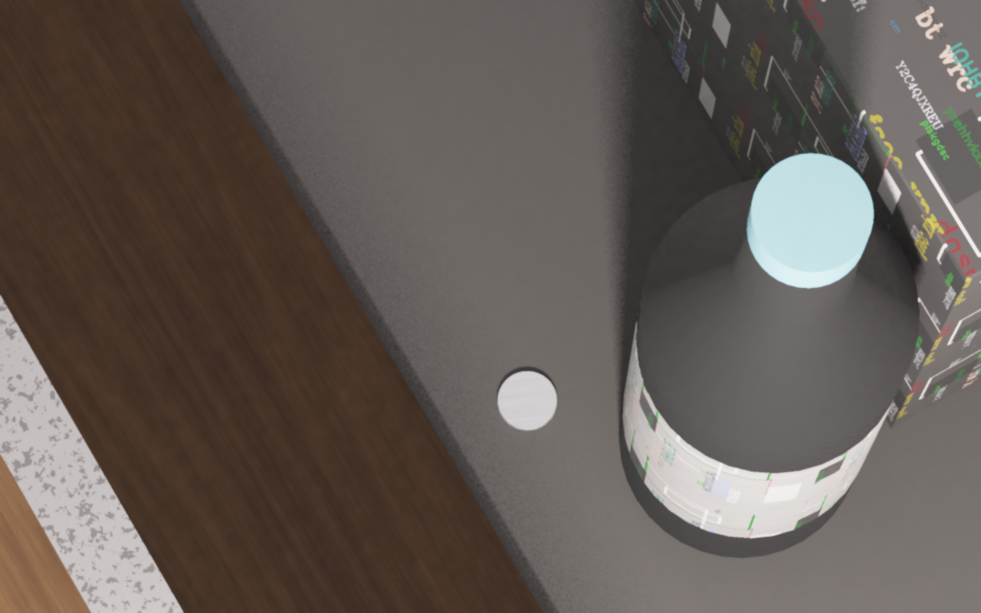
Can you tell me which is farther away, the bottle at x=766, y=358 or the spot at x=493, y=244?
the spot at x=493, y=244
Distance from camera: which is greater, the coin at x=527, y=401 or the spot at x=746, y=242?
the coin at x=527, y=401
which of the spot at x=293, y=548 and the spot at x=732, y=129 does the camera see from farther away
the spot at x=293, y=548
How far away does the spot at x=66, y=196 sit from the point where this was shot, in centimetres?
207 cm
